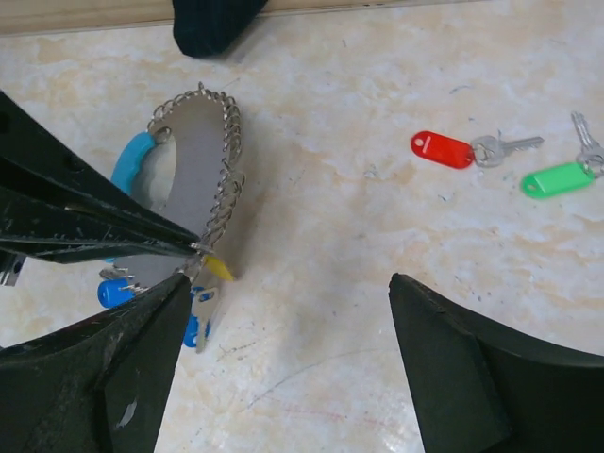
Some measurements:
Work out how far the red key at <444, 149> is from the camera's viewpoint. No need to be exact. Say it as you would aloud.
twenty-nine centimetres
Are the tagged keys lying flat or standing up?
They are lying flat on the surface.
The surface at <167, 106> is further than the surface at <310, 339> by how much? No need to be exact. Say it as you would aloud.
five centimetres
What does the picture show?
Black gripper fingers are over a pale, marbled surface, with a grey item edged in coiled wire and blue parts on the left, and keys with red and green tags on the right.
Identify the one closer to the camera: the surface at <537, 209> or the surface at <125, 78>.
the surface at <537, 209>
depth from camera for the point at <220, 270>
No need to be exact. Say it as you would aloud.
twenty-seven centimetres
